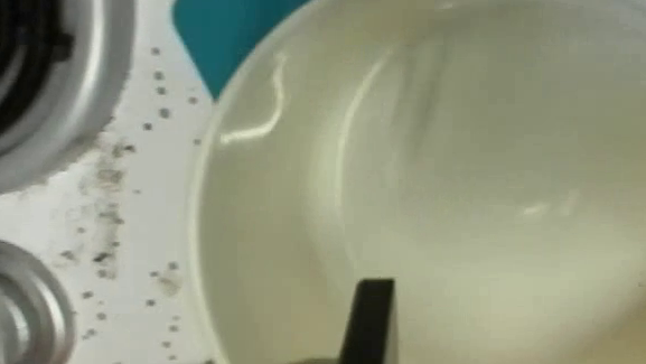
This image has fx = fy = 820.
**Question:** From the camera's point of view, is the blue handle located at (x=253, y=5) more than 10 centimetres away? (yes/no)
**Answer:** yes

**Question:** What's the distance from my viewpoint to the point at (x=269, y=240), in centimeters? Just the number.
**Answer:** 18.9

**Question:** Find the depth of the point at (x=78, y=356). (Unit: centimeters) Just the number.
**Answer:** 27.9

**Question:** Say the depth of the point at (x=316, y=308). (Unit: centimeters) Just the number.
**Answer:** 19.3

